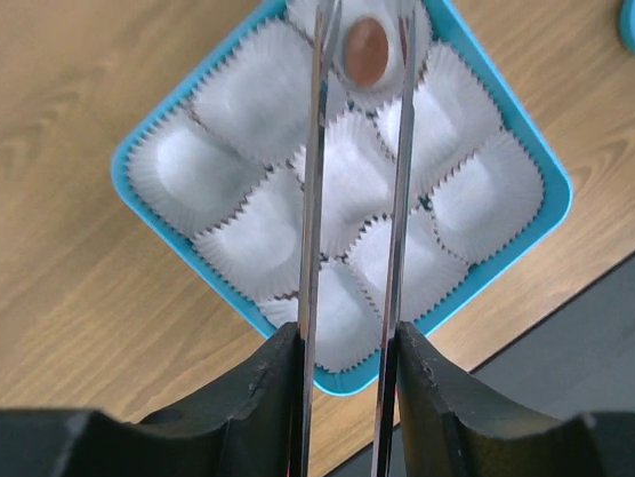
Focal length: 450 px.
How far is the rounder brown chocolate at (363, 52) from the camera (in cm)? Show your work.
Real span ~ 2.5 cm
Opposite edges: (344, 52), (387, 52)
Apparent span = 387 - 344 = 43 px
Distance from the camera = focal length * real span / apparent span = 450 * 2.5 / 43 = 26.2 cm
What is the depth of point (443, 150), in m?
0.28
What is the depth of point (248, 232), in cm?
27.7
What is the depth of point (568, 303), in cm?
32.7
